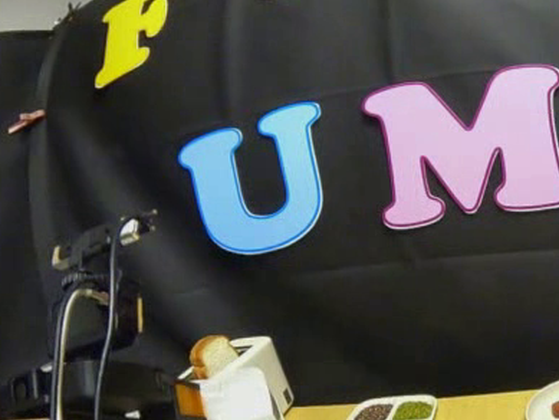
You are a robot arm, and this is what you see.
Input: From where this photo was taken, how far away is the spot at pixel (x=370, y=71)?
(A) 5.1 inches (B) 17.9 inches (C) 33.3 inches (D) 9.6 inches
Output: (C)
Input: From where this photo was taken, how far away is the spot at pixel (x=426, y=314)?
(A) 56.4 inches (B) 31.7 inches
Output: (B)
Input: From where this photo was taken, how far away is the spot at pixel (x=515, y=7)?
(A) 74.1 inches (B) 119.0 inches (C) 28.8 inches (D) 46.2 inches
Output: (C)
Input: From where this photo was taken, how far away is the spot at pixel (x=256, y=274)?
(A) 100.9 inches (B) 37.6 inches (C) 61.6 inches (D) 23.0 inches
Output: (B)
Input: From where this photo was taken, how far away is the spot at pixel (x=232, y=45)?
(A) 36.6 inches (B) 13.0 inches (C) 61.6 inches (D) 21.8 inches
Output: (A)
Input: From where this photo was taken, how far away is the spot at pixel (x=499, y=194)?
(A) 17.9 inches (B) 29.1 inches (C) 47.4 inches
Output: (B)
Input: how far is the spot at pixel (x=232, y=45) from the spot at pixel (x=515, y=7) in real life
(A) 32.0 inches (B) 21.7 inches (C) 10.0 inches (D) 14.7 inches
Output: (B)
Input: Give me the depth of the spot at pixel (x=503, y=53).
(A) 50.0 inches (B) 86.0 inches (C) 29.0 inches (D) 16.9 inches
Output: (C)
